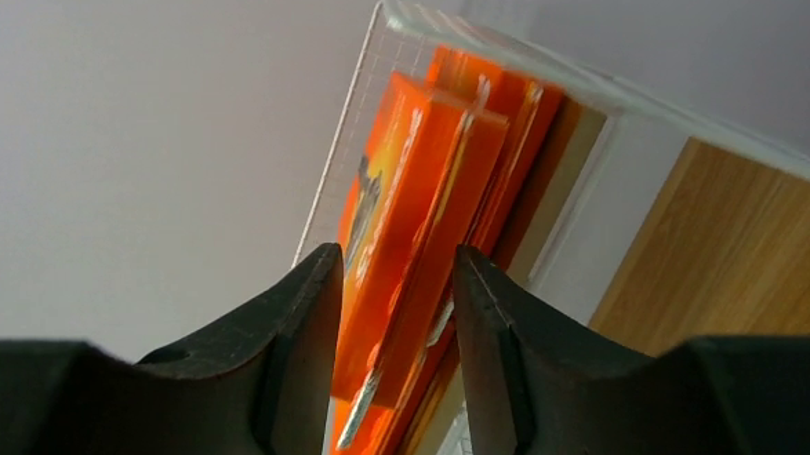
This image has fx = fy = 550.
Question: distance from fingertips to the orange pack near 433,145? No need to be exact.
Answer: approximately 0.03 m

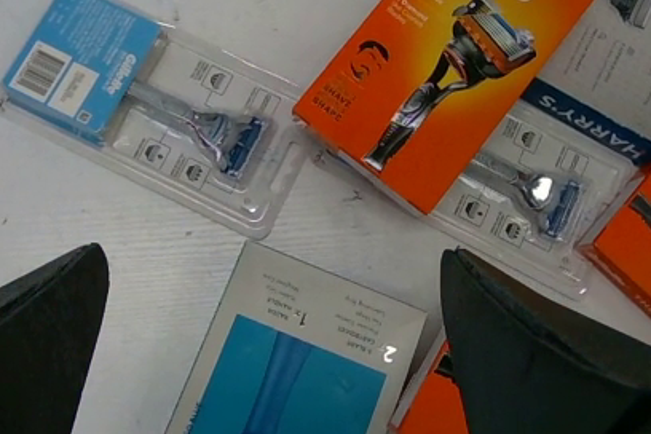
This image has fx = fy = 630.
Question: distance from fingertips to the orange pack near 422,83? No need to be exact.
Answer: approximately 0.24 m

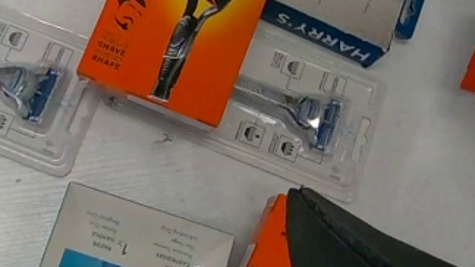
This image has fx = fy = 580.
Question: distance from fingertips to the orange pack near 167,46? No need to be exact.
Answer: approximately 0.24 m

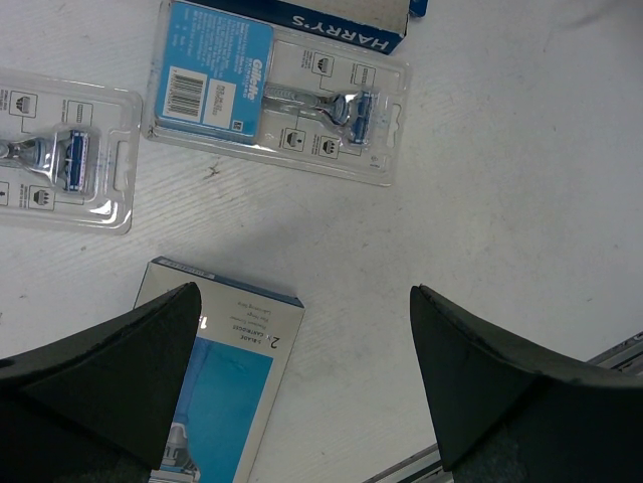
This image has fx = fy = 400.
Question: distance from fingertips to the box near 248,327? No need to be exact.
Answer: approximately 0.14 m

